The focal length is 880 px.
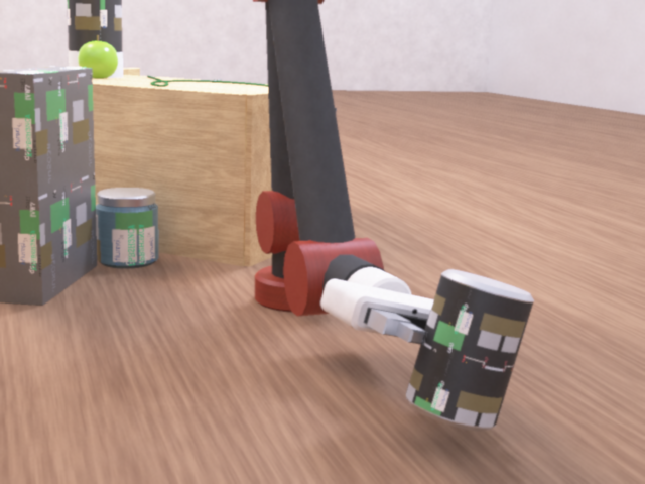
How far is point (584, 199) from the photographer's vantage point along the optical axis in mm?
1857

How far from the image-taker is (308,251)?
865mm

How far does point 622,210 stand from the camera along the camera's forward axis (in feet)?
5.74

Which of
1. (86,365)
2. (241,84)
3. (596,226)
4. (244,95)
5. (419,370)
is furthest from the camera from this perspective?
(596,226)

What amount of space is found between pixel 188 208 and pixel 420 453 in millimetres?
654

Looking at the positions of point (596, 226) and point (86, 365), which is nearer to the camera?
point (86, 365)

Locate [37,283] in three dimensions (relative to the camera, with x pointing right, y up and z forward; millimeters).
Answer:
(-334, -49, 1027)

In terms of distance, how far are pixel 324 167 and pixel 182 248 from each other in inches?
16.65

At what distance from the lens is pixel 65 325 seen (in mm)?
970

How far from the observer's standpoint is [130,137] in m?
1.28

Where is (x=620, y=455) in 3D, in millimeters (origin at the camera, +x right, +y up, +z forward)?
(242, -173, 711)

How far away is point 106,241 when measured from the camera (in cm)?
119.2

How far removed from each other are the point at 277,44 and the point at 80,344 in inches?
15.50

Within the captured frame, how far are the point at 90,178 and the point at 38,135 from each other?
0.17m

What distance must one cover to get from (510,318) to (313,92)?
15.64 inches

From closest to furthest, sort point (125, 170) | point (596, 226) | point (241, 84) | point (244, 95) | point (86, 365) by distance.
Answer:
point (86, 365)
point (244, 95)
point (125, 170)
point (241, 84)
point (596, 226)

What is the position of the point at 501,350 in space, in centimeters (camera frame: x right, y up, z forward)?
(13.4, -8.1, 65.7)

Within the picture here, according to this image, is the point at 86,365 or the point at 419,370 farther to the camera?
the point at 86,365

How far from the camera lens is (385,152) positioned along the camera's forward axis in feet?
8.11

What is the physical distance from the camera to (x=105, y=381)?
821 mm

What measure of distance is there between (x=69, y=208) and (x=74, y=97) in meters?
0.14

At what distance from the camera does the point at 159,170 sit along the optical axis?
4.155 feet

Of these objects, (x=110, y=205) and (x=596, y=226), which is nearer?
(x=110, y=205)
